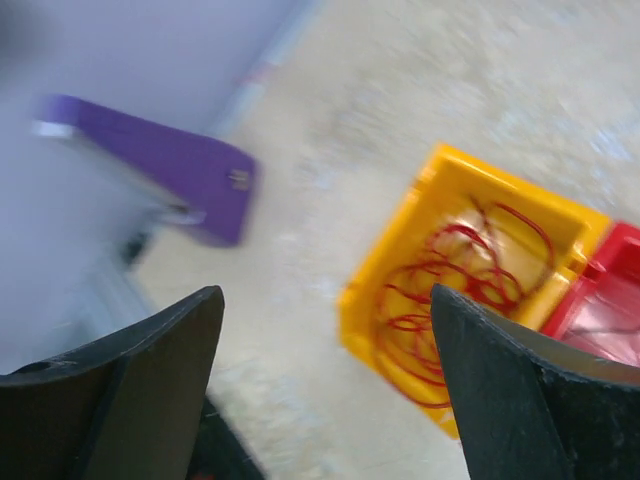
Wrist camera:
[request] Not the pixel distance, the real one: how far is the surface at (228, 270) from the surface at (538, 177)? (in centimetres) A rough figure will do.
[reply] Best guess: 32 cm.
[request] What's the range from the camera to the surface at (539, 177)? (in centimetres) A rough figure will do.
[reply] About 32 cm from the camera.
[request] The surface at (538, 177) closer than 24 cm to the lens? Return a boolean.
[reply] False
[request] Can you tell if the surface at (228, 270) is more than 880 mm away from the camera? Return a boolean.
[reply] False
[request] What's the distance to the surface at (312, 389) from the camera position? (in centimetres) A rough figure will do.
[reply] Approximately 38 cm.
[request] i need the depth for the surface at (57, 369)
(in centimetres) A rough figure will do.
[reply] The depth is 7 cm.
